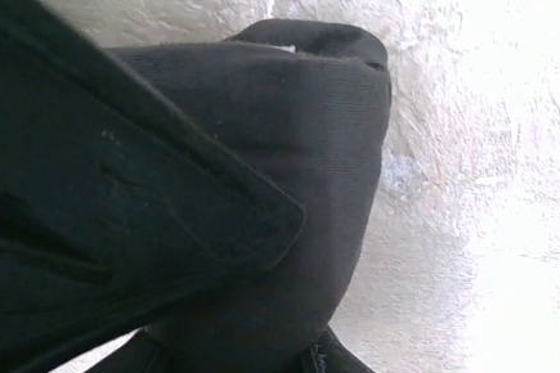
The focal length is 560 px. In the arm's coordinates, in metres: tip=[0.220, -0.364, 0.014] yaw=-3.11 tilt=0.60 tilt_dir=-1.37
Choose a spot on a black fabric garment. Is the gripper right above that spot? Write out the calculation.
Black fabric garment: pixel (291, 106)
Spot straight below the gripper: (246, 310)
Offset right in the image ~ 0.015 m
Offset up in the image ~ 0.057 m
Image right, in the arm's axes = (cos(yaw), sin(yaw)) = (cos(-3.11), sin(-3.11)) = (-1.000, -0.032)
Image up, in the arm's axes = (-sin(yaw), cos(yaw)) = (0.032, -1.000)
Move = offset right * image right + offset up * image up = 0.015 * (-1.000, -0.032) + 0.057 * (0.032, -1.000) = (-0.013, -0.057) m
New position = tip + move = (0.220, -0.364) + (-0.013, -0.057) = (0.207, -0.421) m
Length of the move = sqrt((-0.013)**2 + (-0.057)**2) = 0.058 m
Lined up (within 0.02 m)? 0.058 >= 0.02, so no
